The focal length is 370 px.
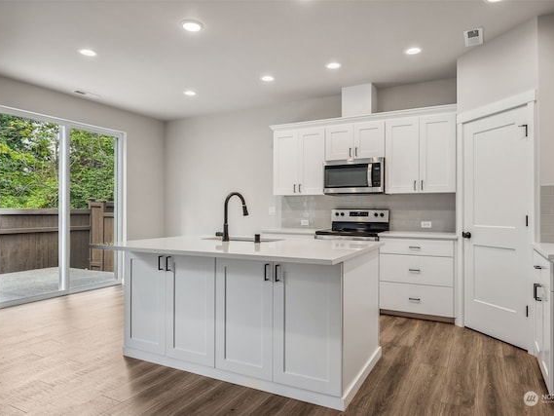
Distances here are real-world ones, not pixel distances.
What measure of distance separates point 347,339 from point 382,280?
80.0 inches

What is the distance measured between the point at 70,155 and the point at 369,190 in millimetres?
3924

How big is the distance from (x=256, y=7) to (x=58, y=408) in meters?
2.91

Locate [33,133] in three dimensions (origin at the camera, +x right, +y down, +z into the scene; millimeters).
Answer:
(-2998, -912, 4647)

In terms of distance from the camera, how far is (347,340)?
7.01 feet

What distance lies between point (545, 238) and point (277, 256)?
220 centimetres

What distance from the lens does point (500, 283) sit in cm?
318

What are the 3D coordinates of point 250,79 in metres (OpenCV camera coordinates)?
(-0.31, -1.50, 4.36)

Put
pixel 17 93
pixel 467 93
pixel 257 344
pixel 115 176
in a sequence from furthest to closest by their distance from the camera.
1. pixel 115 176
2. pixel 17 93
3. pixel 467 93
4. pixel 257 344

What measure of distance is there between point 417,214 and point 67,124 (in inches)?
183

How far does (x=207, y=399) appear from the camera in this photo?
2192mm

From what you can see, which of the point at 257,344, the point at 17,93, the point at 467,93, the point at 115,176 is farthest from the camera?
the point at 115,176

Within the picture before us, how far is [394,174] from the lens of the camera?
13.8 feet

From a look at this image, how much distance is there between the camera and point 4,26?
3084 mm

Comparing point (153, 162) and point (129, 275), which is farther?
point (153, 162)

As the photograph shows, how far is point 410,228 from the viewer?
4449mm

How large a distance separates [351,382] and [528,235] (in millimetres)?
1896

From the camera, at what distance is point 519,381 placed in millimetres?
2408

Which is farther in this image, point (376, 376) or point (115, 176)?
point (115, 176)

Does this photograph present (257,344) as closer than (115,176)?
Yes

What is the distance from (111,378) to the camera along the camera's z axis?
2.48 m

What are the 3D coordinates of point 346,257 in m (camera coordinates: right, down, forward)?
(0.38, 0.27, 2.03)

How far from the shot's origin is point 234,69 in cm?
405
